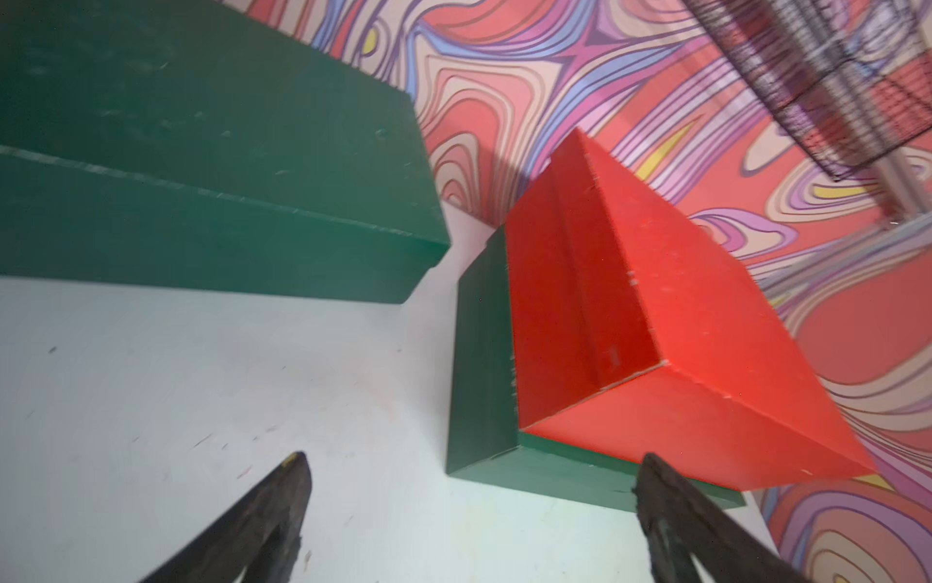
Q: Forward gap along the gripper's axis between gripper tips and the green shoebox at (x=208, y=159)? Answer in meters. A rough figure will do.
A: Around 0.18 m to go.
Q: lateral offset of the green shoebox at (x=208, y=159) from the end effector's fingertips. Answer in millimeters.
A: 181 mm left, more or less.
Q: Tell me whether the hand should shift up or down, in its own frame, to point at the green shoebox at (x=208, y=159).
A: It's up.
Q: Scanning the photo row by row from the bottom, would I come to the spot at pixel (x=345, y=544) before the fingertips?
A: Yes.
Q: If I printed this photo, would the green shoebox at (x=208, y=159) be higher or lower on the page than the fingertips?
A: The green shoebox at (x=208, y=159) is higher in the photo.
